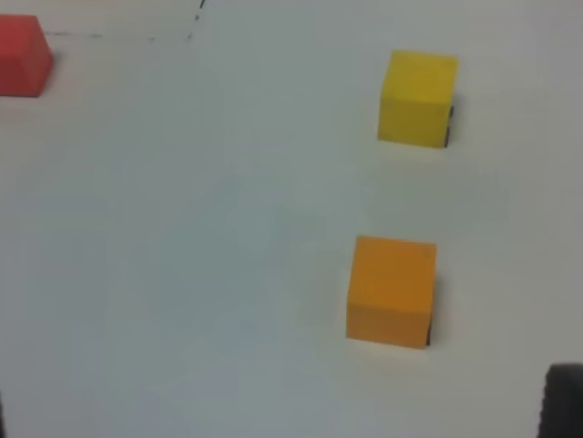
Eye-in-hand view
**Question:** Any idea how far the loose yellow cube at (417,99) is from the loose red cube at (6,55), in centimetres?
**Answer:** approx 25.0 centimetres

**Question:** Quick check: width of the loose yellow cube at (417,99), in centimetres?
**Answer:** Maybe 4.0 centimetres.

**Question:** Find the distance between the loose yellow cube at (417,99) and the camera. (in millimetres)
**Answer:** Estimated at 419 millimetres.

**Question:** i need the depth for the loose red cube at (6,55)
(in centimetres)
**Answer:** Depth: 45.6 centimetres.

